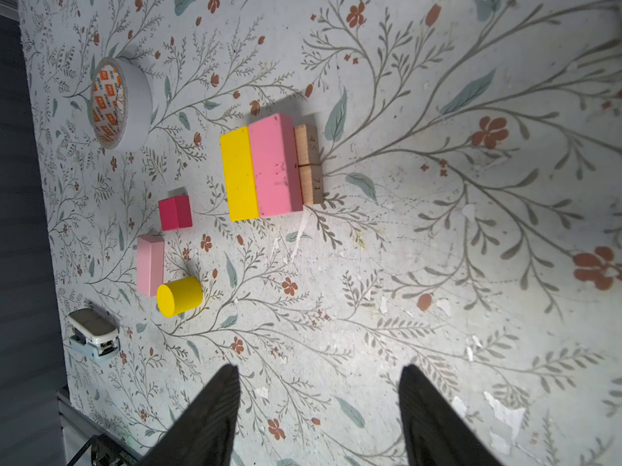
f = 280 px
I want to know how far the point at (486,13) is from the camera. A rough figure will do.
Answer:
13 cm.
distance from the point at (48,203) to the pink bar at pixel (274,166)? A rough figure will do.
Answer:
56 cm.
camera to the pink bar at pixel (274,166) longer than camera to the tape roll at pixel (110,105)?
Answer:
No.
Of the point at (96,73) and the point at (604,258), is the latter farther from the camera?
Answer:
No.
